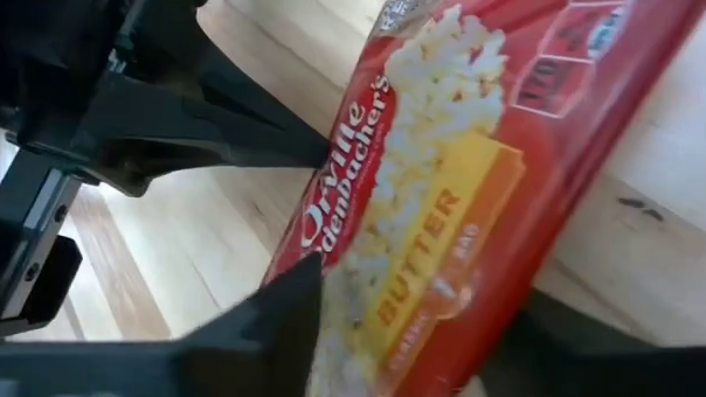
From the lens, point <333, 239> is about 11.5 cm away.
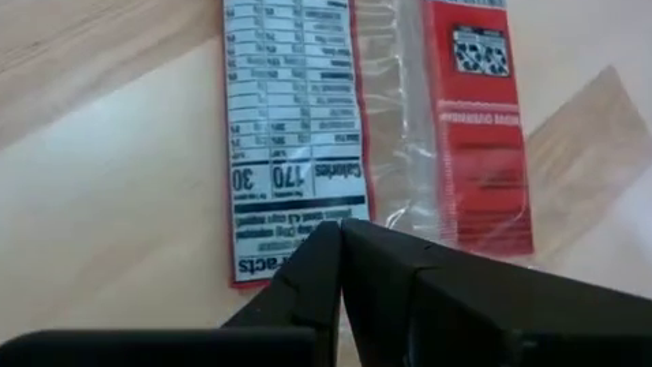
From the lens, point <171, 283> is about 13.1 cm away.
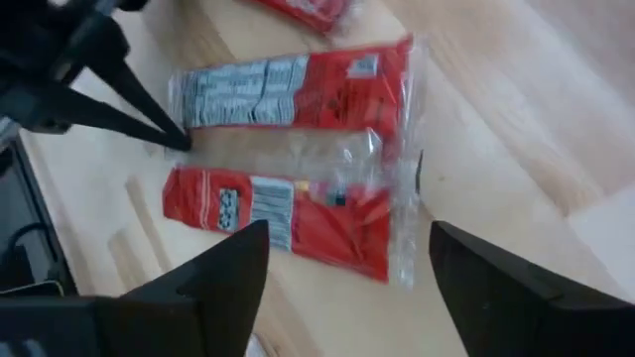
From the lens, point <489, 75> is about 15.1 cm away.
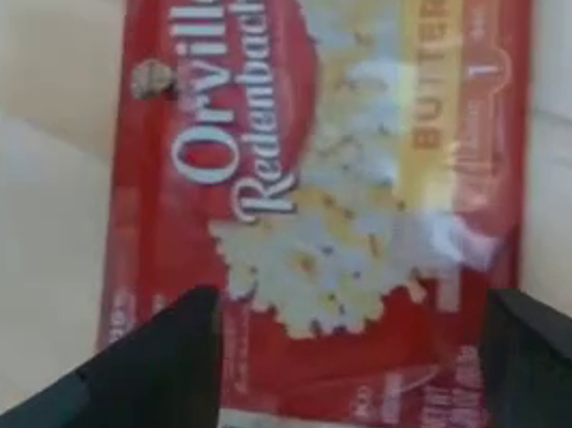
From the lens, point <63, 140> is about 17.5 cm away.
